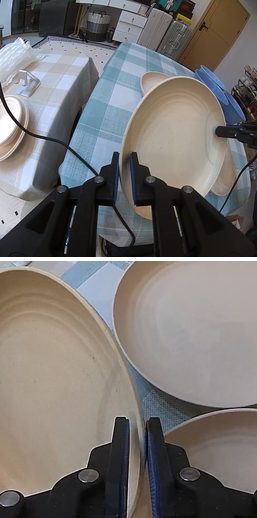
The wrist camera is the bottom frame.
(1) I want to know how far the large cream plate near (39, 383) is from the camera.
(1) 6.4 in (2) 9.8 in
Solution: 1
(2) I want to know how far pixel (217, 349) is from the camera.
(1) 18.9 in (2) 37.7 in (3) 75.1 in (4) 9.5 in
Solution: 4
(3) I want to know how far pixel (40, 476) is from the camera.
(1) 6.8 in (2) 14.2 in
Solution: 1
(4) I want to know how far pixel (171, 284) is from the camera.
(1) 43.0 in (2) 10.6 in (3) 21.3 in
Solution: 2
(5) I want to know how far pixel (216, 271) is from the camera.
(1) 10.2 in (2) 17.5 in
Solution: 1
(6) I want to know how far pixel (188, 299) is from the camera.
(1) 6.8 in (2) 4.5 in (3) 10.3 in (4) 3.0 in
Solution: 3
